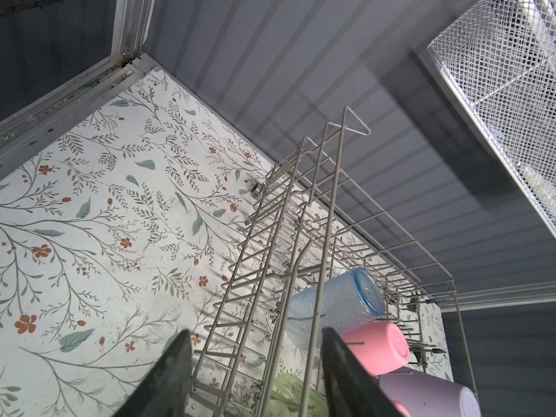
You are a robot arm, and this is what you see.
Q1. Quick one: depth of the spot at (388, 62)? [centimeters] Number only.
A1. 43.3

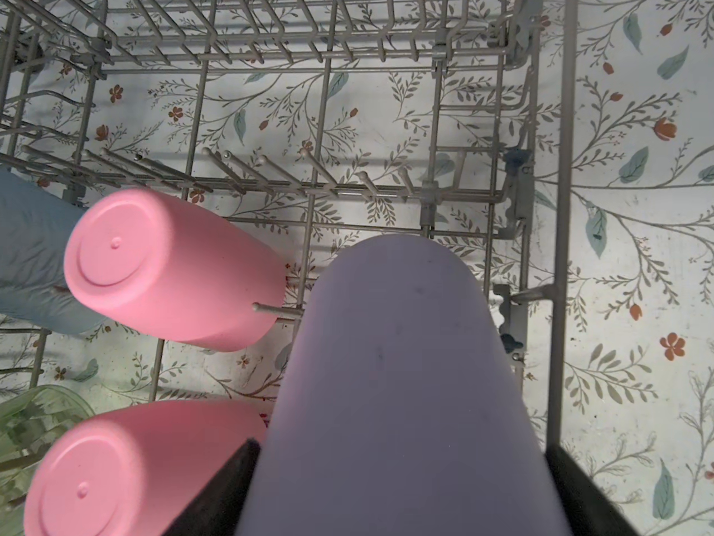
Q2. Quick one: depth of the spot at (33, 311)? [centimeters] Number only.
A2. 27.4

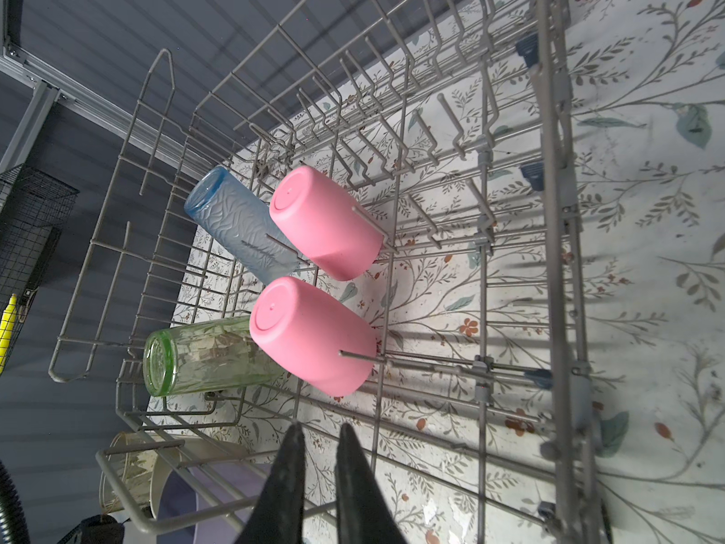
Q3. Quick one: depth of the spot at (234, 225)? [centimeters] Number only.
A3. 33.5

